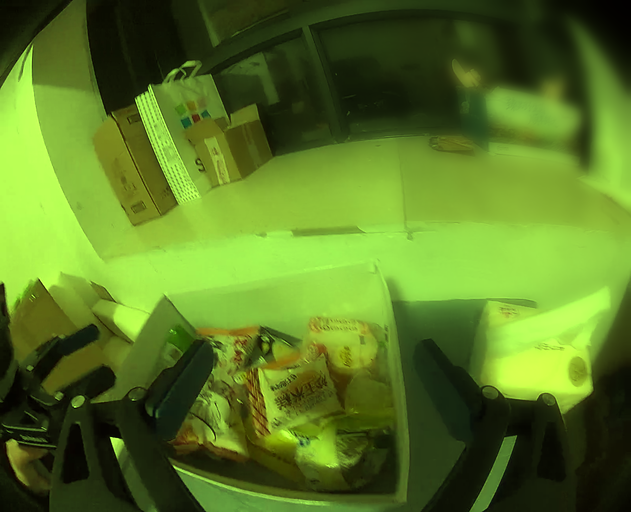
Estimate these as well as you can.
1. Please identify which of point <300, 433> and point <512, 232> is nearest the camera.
point <300, 433>
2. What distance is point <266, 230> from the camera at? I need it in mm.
324
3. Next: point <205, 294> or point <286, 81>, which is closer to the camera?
point <205, 294>
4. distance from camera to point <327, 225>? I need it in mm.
293
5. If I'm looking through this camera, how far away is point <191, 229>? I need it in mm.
437
